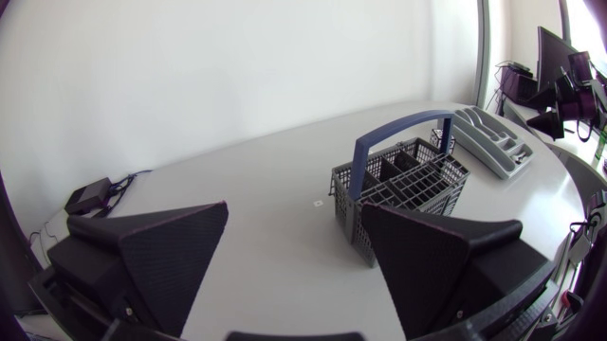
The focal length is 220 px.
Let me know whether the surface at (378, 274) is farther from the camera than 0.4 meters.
No.
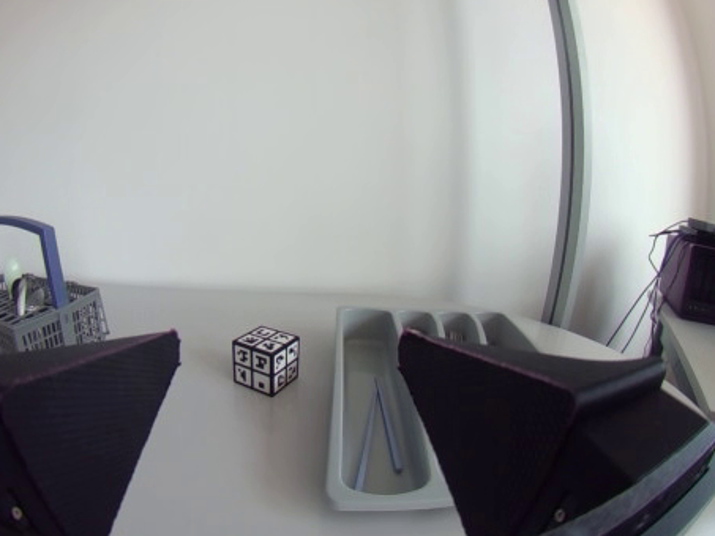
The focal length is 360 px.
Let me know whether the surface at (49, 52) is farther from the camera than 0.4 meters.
Yes.
